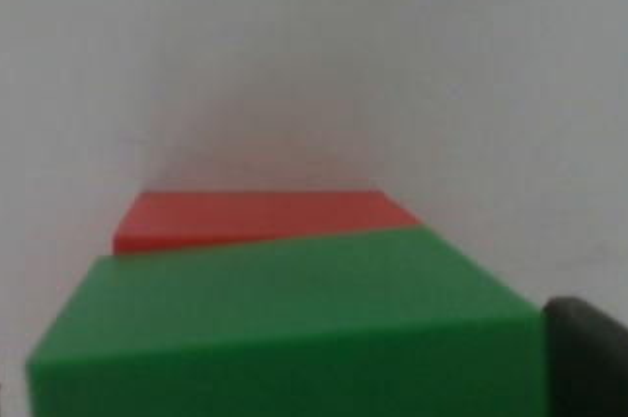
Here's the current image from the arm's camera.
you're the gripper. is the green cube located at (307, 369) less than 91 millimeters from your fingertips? Yes
